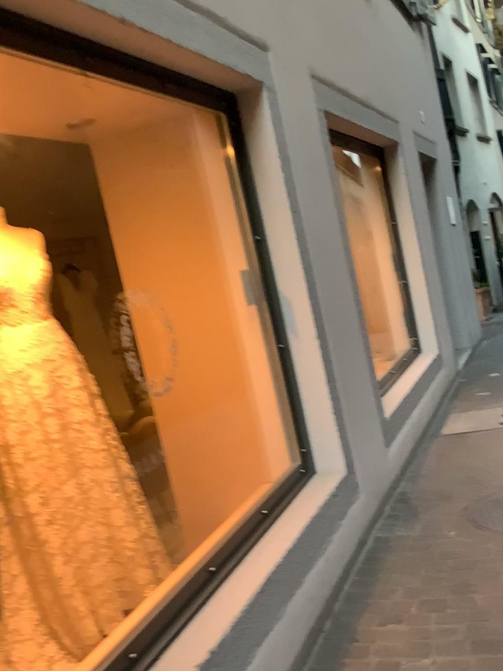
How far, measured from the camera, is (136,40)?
2443mm

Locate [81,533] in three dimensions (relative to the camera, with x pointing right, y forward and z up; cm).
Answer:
(-66, 315, -77)

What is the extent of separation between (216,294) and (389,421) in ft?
4.84

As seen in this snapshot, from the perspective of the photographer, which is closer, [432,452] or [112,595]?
[112,595]

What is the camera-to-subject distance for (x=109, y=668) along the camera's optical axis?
6.61 ft

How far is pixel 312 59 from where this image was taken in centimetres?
435

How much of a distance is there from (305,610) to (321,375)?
44.5 inches

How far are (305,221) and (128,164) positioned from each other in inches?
32.5

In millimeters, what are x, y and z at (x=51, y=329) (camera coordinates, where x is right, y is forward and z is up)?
(-788, 3219, 23)

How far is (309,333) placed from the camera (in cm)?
358

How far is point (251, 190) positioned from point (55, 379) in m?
1.17

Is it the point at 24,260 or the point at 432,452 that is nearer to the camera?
the point at 24,260

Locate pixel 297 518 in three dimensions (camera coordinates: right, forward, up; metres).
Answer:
(0.17, 3.04, -0.69)

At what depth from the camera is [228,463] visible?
3704 mm

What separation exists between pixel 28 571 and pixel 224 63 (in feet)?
6.93

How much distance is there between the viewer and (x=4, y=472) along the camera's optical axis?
10.4 feet

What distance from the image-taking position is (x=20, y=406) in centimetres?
315

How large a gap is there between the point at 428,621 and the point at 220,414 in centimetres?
133

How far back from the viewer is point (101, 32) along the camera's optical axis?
228cm

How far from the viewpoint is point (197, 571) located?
263 centimetres
